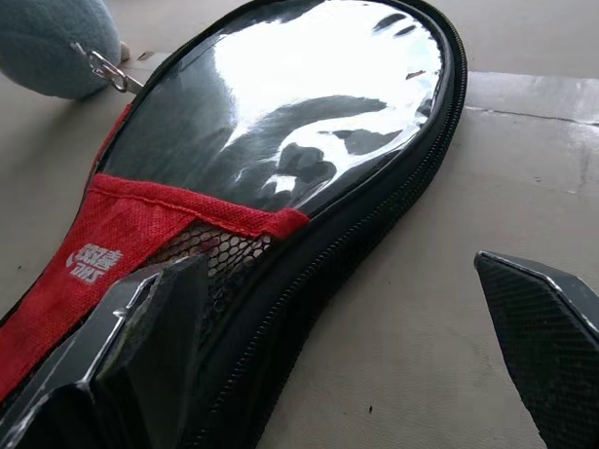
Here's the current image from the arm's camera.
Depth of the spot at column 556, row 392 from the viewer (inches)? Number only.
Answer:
2.7
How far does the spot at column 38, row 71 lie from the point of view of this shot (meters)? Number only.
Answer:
0.245
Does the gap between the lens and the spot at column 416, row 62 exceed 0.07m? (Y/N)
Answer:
Y.
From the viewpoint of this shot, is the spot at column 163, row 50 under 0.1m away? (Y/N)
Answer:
N.
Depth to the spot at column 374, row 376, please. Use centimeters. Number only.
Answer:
11.1
